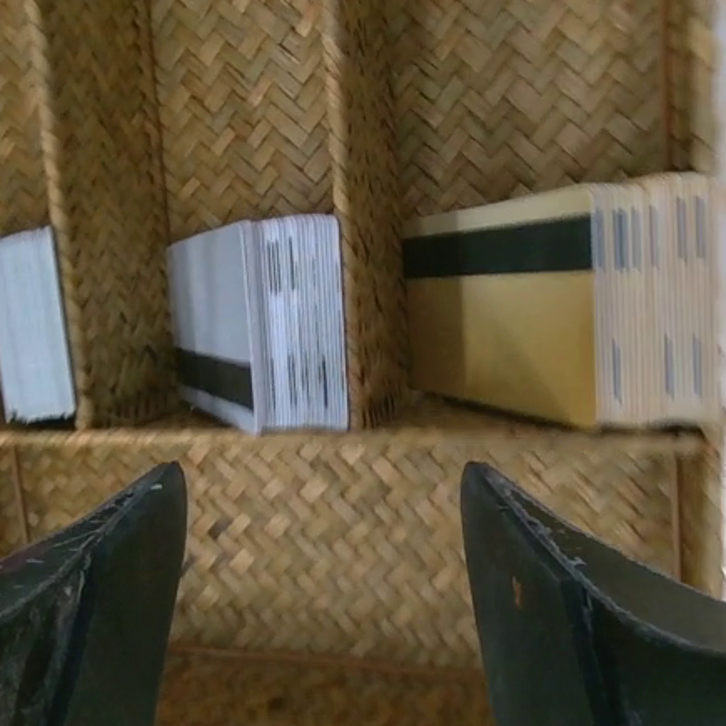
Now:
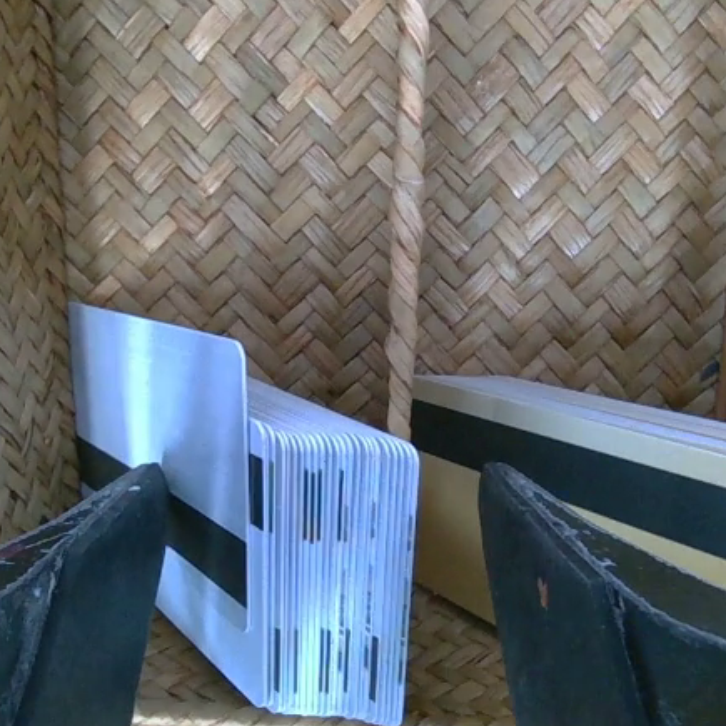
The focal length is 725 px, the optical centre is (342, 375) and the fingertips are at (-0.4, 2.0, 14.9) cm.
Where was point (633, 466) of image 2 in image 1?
[527, 228]
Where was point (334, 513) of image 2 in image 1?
[288, 269]
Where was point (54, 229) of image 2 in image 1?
[153, 145]
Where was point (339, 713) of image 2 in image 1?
[306, 421]
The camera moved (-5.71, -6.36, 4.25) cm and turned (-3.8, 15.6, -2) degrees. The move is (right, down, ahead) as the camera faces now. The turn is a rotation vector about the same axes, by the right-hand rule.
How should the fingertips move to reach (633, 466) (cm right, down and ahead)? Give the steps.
Same point in image 1: (527, 228)
Lens distortion: small
With the camera's turn undone = (527, 228) rotated by (3.8, -15.6, 2) degrees = (333, 186)
Disparity in x = 333 - 633 = -300 px
Pixels from centre = 333 - 342 = -9 px
Depth = (focal length * move right - pixels from centre * move ahead) / disparity = (725 * (-5.71) - (-9) * 4.25) / (-300) = (-4139.75 - (-38.25)) / (-300) = -4101.5 / (-300) = 13.7 cm
Right of the camera = (x - centre x) * depth / focal length = (633 - 342) * 13.7 / 725 = 5.5 cm
Down from the camera = (y - centre y) * depth / focal length = (466 - 375) * 13.7 / 725 = 1.7 cm
From the fingertips = (right, down, depth) - fingertips = (5.5, 1.7, 13.7) - (-0.4, 2.0, 14.9) = (5.9, -0.3, -1.2) cm
Between the fingers? no
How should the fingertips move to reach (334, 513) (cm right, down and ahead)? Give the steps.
Same point in image 1: (288, 269)
Lens distortion: small
With the camera's turn undone = (288, 269) rotated by (3.8, -15.6, 2) degrees = (83, 206)
Disparity in y = 206 - 513 = -307 px
Pixels from centre = 206 - 375 = -169 px
Depth = (focal length * move down - pixels from centre * move ahead) / disparity = (725 * (-6.36) - (-169) * 4.25) / (-307) = (-4611 - (-718.25)) / (-307) = -3892.75 / (-307) = 12.7 cm
Right of the camera = (x - centre x) * depth / focal length = (334 - 342) * 12.7 / 725 = -0.1 cm
Down from the camera = (y - centre y) * depth / focal length = (513 - 375) * 12.7 / 725 = 2.4 cm
From the fingertips = (right, down, depth) - fingertips = (-0.1, 2.4, 12.7) - (-0.4, 2.0, 14.9) = (0.3, 0.4, -2.2) cm
Between the fingers? maybe
